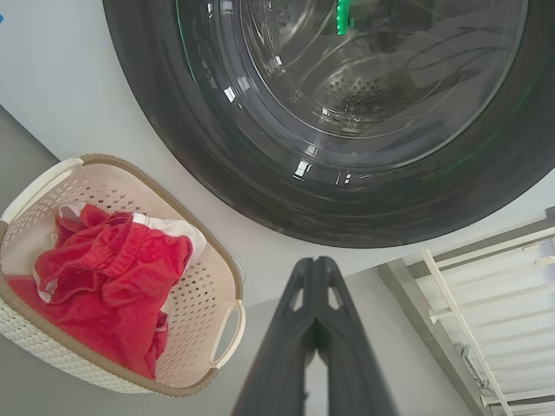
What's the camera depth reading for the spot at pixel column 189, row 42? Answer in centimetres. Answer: ~35.2 centimetres
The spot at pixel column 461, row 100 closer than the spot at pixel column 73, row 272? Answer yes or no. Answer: yes
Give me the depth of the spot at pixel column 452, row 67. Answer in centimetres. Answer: ~34.6 centimetres
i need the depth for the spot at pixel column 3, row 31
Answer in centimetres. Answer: ~42.3 centimetres
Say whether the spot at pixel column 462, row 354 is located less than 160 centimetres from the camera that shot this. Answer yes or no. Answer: no
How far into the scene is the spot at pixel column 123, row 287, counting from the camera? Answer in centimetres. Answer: ~38.4 centimetres
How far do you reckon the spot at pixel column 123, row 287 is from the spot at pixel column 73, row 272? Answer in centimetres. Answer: ~6.8 centimetres
